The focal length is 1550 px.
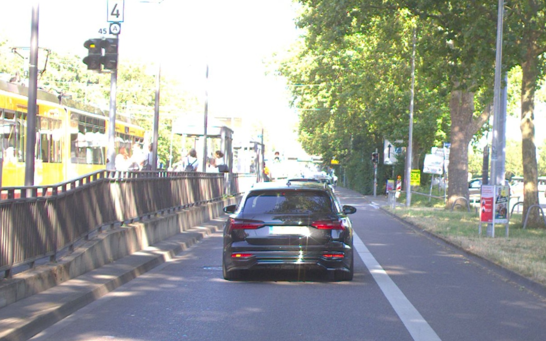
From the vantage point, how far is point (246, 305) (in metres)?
17.5

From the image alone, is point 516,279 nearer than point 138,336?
No

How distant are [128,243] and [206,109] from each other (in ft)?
101

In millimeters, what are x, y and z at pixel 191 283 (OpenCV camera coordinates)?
(-1088, 1498, 20698)

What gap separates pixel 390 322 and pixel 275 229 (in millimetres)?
5090

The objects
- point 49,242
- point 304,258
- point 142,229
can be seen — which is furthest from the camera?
point 142,229

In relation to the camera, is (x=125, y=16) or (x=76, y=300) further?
(x=125, y=16)

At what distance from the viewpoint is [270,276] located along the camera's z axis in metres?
22.7

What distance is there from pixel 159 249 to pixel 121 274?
6343mm

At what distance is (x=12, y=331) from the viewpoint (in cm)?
1326

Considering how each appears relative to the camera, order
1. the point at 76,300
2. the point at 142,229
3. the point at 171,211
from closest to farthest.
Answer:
the point at 76,300 < the point at 142,229 < the point at 171,211

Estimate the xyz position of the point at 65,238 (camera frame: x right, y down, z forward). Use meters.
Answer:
(-2.57, 0.84, 19.31)

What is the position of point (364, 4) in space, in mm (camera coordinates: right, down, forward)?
(2690, -4841, 45468)

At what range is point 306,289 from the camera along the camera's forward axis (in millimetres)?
20181

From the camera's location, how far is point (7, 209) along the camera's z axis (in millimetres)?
15724

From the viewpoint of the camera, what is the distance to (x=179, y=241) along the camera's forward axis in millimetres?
30506

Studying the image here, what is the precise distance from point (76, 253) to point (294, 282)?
3.01 metres

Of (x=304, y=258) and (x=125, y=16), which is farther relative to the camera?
(x=125, y=16)

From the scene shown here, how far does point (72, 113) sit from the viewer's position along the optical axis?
157 ft

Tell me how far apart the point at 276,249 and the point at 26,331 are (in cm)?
754

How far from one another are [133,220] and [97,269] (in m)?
5.33

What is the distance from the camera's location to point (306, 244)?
68.8ft

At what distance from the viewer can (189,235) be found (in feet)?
109
